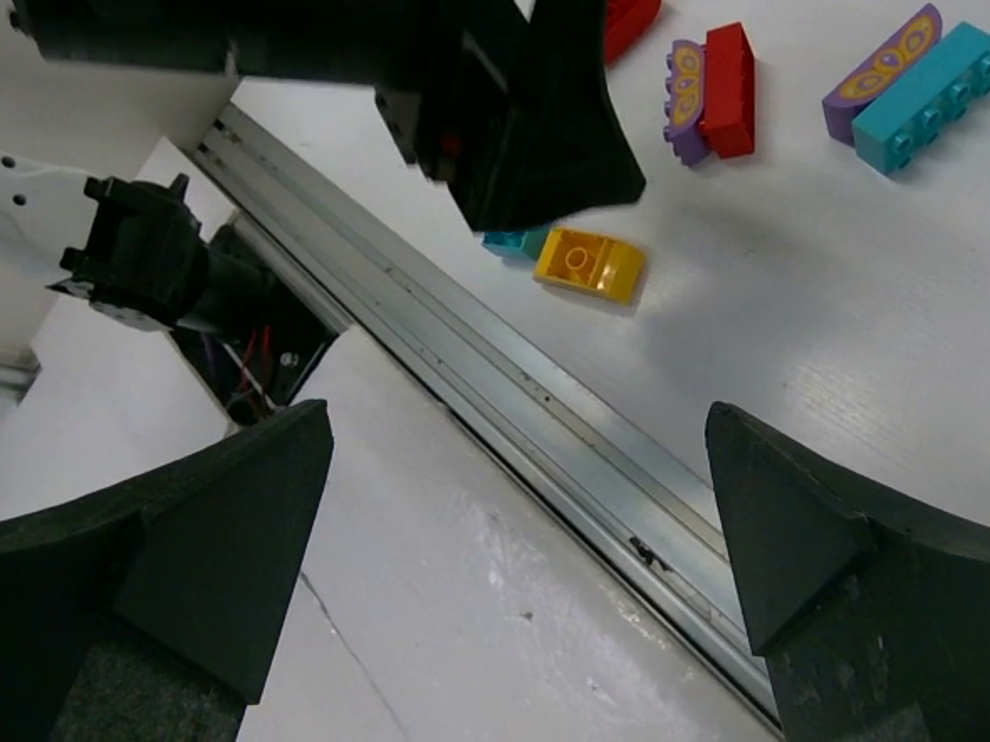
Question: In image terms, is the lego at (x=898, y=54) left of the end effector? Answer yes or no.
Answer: No.

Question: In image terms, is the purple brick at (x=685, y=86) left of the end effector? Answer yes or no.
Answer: No.

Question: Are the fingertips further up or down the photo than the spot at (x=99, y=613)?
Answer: Up.

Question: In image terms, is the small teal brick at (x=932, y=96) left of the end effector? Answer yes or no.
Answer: No.

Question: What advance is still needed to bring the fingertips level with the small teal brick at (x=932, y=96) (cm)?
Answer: 18.7 centimetres.

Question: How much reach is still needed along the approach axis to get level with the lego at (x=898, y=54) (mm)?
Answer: 214 millimetres.

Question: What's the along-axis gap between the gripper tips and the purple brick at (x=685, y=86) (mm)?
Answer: 251 millimetres.

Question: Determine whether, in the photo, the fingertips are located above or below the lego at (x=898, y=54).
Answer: Below.

